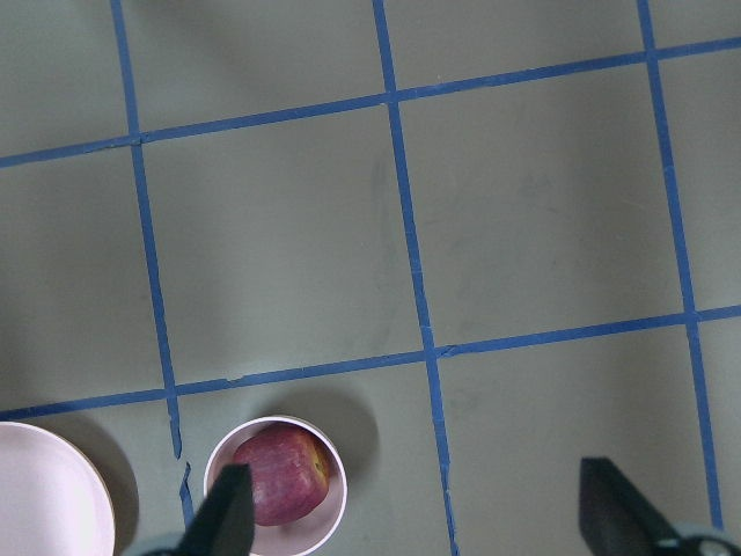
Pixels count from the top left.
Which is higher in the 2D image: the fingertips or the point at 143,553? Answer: The fingertips are higher in the 2D image.
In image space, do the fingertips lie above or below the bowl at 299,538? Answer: The fingertips appear above the bowl at 299,538 in the image.
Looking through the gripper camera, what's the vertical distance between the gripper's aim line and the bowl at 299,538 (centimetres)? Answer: Roughly 19.9 cm down.
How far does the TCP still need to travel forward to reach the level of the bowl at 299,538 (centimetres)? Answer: 28.9 cm or so.
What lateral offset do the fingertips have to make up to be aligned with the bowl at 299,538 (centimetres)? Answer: That's 7.9 cm left.
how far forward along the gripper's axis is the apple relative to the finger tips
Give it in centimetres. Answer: Approx. 26.8 cm.
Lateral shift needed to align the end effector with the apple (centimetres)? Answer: Roughly 8.5 cm left.
